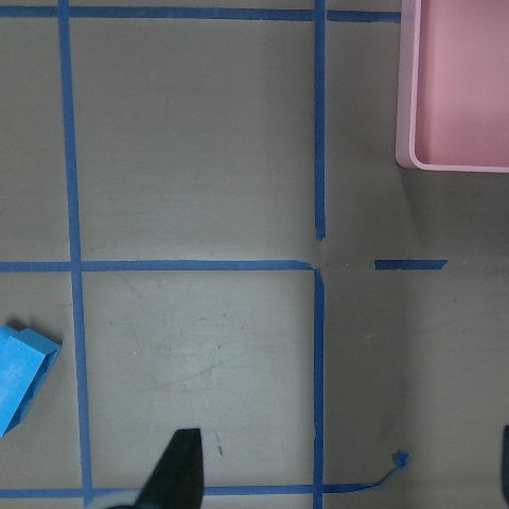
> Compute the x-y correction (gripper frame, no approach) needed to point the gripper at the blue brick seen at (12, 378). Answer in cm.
left: 30.4cm and down: 9.2cm
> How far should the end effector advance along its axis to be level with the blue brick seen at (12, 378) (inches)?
11.6in
